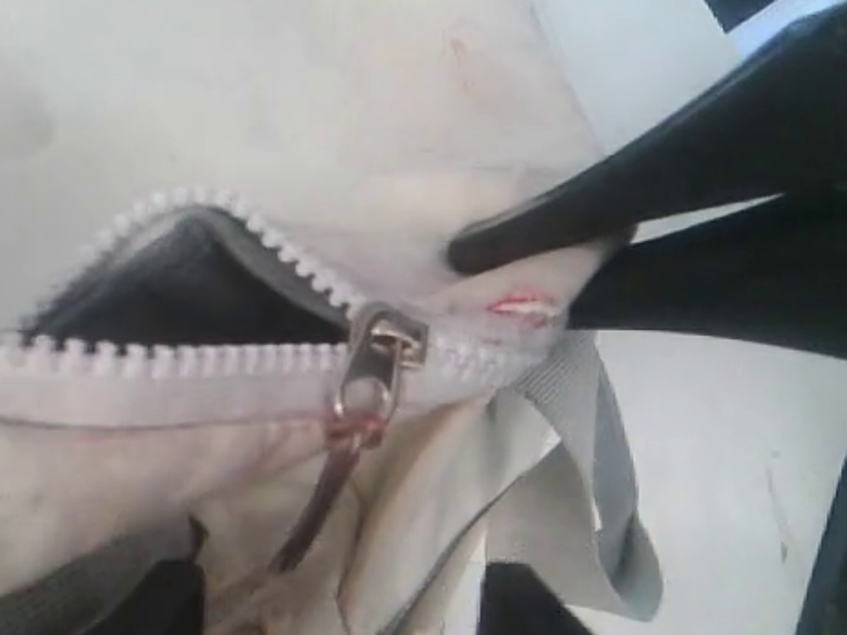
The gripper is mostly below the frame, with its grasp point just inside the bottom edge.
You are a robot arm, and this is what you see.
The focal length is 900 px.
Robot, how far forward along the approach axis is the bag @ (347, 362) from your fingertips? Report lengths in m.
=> approximately 0.018 m
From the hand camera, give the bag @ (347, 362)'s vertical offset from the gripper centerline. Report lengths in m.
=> up 0.030 m
